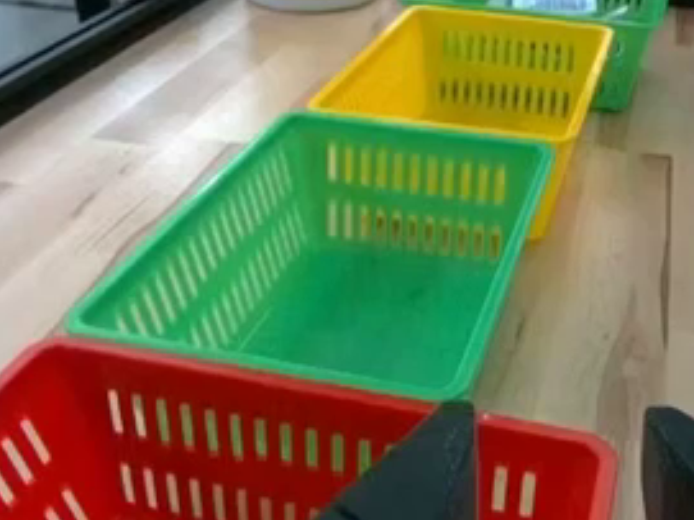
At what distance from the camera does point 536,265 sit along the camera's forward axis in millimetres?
374

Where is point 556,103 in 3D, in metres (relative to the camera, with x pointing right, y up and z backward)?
(0.119, 0.088, -0.459)

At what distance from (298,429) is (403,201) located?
0.161m

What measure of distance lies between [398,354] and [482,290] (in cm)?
5.3

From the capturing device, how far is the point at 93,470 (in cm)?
26.2

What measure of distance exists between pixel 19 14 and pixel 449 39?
2618 millimetres

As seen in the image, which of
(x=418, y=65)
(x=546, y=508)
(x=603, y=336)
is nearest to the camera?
(x=546, y=508)

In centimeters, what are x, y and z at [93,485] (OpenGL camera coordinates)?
(-7.5, -6.8, -26.3)

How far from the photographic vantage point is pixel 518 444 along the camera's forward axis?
0.677ft

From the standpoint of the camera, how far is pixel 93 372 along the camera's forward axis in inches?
9.65

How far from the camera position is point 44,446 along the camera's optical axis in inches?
9.79

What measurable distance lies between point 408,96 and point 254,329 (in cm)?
18.3

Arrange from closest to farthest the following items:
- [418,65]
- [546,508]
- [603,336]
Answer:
[546,508]
[603,336]
[418,65]

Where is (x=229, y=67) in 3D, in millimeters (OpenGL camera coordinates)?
(-76, 129, -588)

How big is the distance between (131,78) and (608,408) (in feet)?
1.334

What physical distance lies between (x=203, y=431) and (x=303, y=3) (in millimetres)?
500

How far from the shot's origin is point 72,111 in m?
0.540

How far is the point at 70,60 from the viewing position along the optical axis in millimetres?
583

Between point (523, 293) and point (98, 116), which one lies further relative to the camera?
point (98, 116)

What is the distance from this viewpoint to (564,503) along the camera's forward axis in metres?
0.206

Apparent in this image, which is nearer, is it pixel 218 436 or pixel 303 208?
pixel 218 436

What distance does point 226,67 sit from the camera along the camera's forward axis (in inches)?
23.17

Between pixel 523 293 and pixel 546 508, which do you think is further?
pixel 523 293
